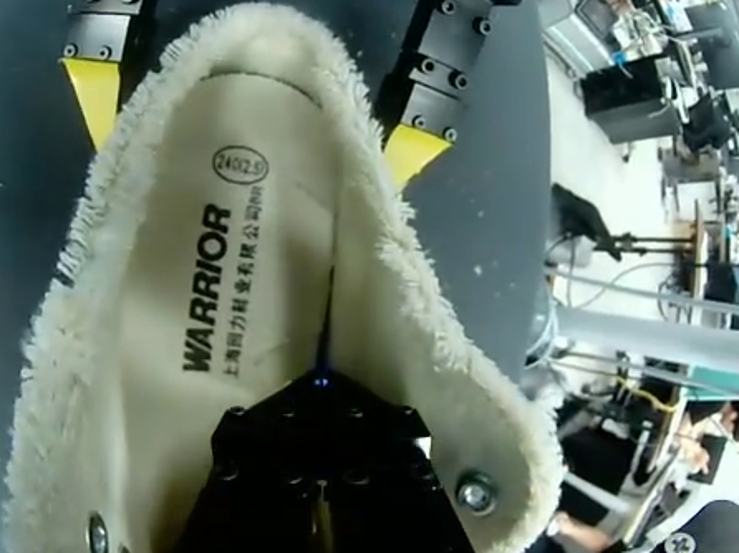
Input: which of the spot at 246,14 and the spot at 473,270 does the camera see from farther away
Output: the spot at 473,270
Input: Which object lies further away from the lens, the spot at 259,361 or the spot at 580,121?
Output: the spot at 580,121
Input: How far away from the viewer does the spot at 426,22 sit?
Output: 8.3 cm
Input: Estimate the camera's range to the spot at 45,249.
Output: 8.2 cm
